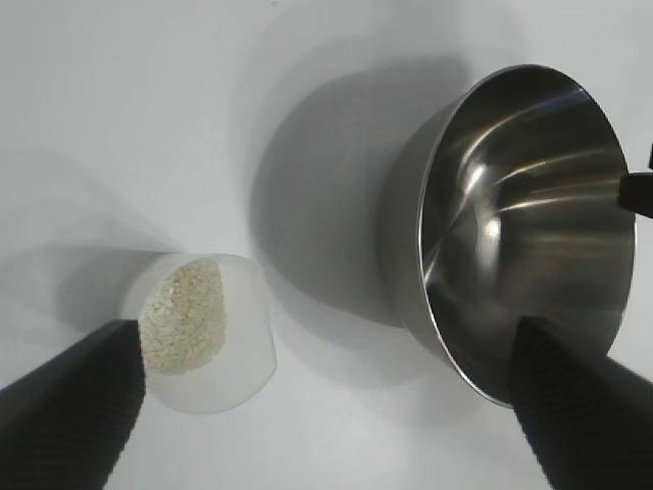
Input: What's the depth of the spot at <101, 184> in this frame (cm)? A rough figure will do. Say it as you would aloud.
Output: thirty centimetres
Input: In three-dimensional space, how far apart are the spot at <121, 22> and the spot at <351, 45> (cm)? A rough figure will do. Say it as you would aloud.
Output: sixteen centimetres
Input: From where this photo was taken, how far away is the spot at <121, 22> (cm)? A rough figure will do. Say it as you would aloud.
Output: thirty centimetres
